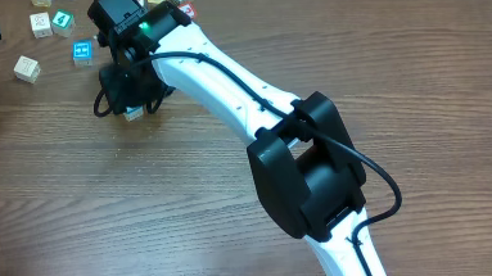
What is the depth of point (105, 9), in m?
0.73
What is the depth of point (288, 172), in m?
0.53
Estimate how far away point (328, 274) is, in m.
0.65
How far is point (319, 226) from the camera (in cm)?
56.5
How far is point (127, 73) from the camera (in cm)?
78.5
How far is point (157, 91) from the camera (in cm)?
84.2
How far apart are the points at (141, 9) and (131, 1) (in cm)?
1.6
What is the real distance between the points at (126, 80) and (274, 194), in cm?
31.9
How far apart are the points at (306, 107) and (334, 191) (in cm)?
9.0
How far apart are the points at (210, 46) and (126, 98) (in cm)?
23.2
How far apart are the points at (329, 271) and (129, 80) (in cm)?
35.1
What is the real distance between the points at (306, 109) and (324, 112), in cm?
1.6
